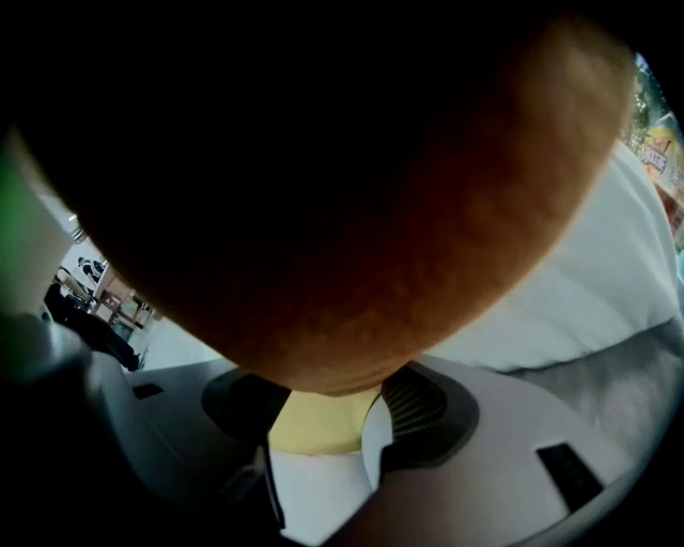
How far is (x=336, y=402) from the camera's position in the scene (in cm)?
21.1
